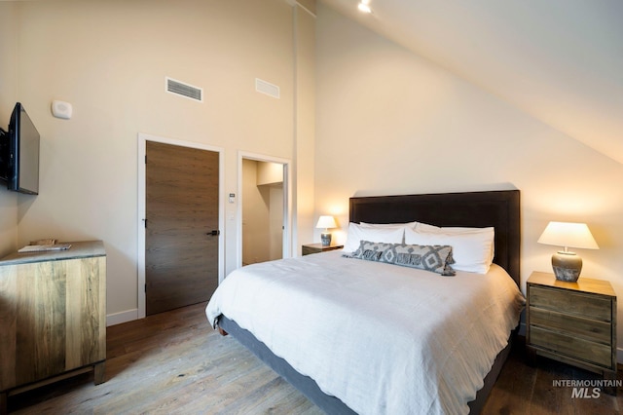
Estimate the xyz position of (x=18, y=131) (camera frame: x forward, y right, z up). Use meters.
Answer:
(1.58, -1.89, 0.49)

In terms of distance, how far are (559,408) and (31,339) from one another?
10.7ft

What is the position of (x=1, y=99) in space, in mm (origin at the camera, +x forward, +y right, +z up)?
(1848, -2335, 810)

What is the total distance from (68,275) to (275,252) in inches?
159

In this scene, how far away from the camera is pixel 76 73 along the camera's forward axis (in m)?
2.38

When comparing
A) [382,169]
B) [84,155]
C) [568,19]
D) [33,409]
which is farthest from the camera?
[382,169]

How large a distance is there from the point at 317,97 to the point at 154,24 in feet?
8.23

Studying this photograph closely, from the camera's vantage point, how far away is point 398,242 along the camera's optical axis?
269 centimetres

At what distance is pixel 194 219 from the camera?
315cm

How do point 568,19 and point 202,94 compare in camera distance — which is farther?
point 202,94

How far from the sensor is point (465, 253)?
2.21m

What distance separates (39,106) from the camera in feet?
7.26

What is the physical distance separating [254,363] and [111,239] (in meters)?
1.98

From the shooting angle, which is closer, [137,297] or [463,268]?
[463,268]

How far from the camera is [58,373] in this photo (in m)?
1.58

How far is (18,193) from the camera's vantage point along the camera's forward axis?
6.86ft

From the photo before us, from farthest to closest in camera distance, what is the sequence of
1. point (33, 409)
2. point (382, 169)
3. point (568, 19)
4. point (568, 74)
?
point (382, 169) > point (33, 409) > point (568, 74) > point (568, 19)

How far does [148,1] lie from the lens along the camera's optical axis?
2.77 meters

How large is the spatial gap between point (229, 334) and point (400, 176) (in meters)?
2.68

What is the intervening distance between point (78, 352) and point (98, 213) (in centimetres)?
139

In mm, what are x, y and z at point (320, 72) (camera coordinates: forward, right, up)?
(4367, 165, 2400)

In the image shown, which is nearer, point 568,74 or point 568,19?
point 568,19

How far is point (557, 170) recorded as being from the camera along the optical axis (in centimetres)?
218
